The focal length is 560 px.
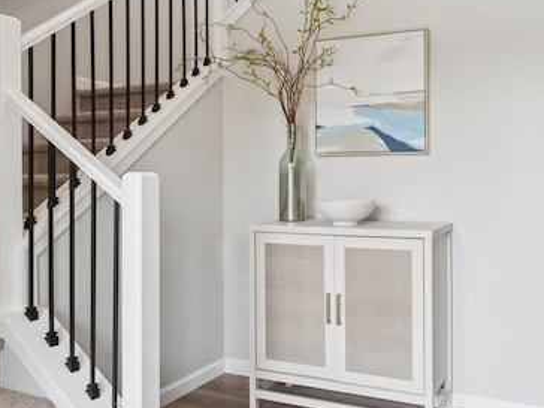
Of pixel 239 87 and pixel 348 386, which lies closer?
pixel 348 386

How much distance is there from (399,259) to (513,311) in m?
0.63

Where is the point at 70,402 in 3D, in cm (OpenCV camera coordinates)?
(-63, 63, 192)

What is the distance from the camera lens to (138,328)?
178 centimetres

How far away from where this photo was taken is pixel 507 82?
8.03ft

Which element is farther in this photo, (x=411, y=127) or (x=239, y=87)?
(x=239, y=87)

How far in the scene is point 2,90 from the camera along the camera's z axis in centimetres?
210

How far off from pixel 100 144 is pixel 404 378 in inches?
70.1

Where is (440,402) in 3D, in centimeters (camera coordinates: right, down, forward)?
(77, 91, 251)

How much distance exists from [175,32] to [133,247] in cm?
286

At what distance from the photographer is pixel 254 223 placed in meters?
3.03

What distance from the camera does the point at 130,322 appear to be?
179 cm

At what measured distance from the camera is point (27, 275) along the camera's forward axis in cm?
216

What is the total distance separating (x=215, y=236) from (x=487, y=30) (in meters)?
1.80

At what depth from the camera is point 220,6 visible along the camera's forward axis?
3.22 meters

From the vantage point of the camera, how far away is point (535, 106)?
2.38 metres

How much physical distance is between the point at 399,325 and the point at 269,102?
4.64ft

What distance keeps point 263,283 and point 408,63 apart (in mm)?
1291

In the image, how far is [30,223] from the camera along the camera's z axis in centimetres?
214

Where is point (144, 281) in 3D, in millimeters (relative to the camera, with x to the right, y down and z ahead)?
(-383, 235, 1787)

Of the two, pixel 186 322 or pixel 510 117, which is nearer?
pixel 510 117
